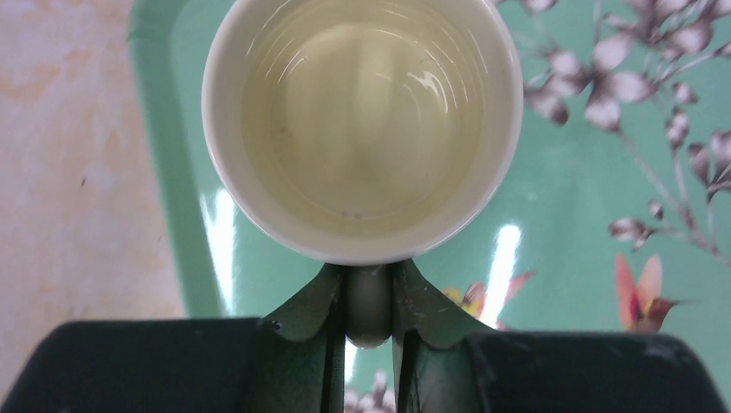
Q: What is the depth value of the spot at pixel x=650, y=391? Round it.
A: About 0.03 metres.
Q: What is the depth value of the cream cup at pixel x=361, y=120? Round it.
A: About 0.13 metres.
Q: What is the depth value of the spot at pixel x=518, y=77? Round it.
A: About 0.11 metres.
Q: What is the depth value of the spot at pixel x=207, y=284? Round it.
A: About 0.20 metres.
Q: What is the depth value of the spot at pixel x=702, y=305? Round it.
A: About 0.20 metres.
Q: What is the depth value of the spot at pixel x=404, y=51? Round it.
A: About 0.13 metres.
